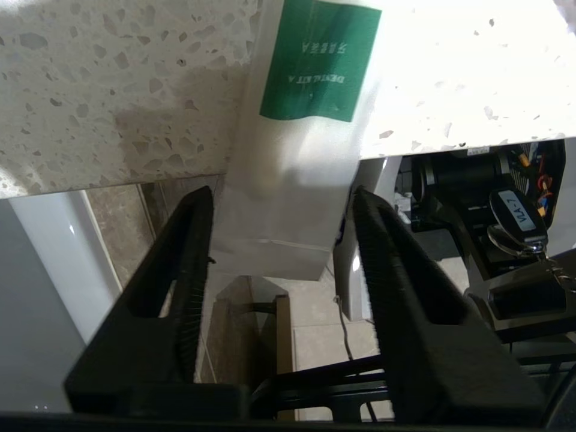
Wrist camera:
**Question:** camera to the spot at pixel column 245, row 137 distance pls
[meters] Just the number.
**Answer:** 0.111

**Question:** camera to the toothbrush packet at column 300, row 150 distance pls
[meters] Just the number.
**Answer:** 0.111

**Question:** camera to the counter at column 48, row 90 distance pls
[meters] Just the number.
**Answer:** 0.105

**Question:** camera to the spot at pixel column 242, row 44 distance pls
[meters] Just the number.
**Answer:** 0.102

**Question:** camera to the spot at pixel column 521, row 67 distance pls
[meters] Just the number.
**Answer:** 0.109

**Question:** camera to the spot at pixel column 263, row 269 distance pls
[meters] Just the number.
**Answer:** 0.136

